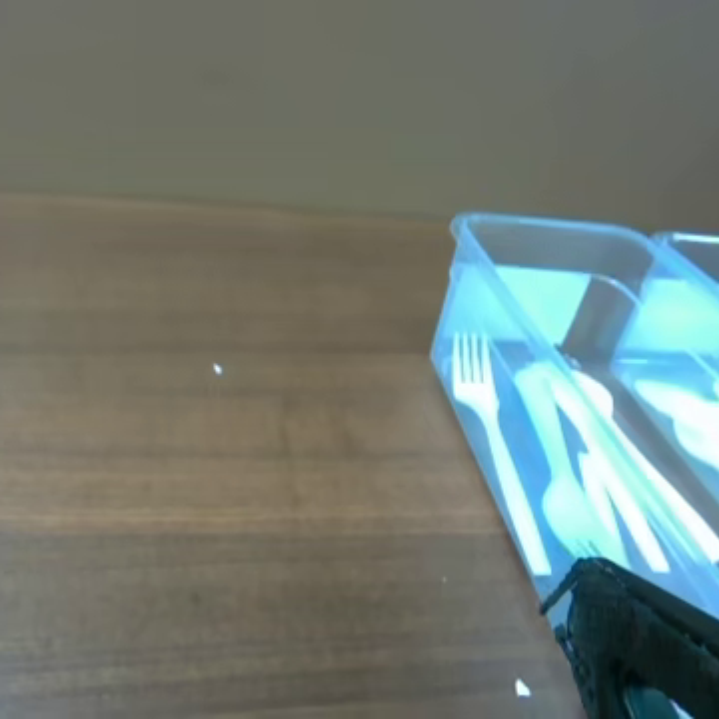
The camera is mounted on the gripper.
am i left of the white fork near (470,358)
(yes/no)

Yes.

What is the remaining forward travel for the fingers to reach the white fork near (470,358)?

Roughly 28.7 cm ahead of the tips.

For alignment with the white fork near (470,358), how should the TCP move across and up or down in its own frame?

Shift 12.6 cm right and 10.1 cm down.

